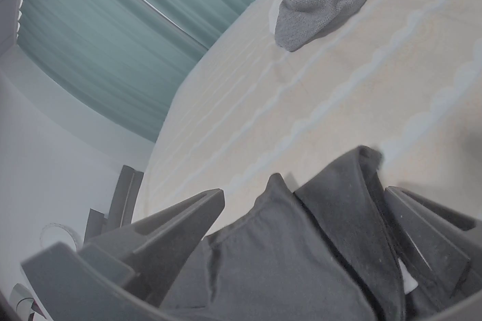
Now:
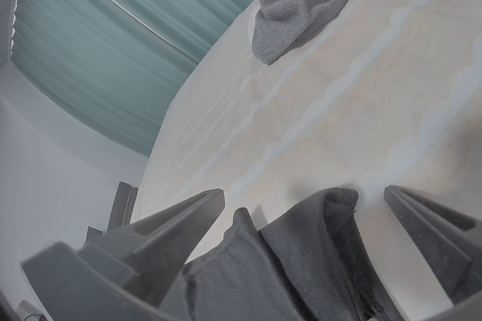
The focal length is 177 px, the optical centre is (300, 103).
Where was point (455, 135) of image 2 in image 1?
[457, 112]
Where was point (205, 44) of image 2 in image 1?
[214, 30]
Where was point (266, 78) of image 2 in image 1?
[290, 63]
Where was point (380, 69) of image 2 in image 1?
[398, 59]
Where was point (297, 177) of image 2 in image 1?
[326, 145]
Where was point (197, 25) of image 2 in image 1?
[207, 12]
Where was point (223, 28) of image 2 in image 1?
[233, 16]
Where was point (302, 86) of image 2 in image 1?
[328, 71]
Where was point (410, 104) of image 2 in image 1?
[422, 88]
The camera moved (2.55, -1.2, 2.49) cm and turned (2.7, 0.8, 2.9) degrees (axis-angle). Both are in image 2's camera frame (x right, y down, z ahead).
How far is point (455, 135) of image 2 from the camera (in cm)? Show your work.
In image 1: (457, 112)
Lens distortion: too large to triangulate
Depth by eye: about 7.5 cm
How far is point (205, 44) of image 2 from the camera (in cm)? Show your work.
In image 1: (214, 30)
Lens distortion: too large to triangulate
Depth by eye: about 134.4 cm
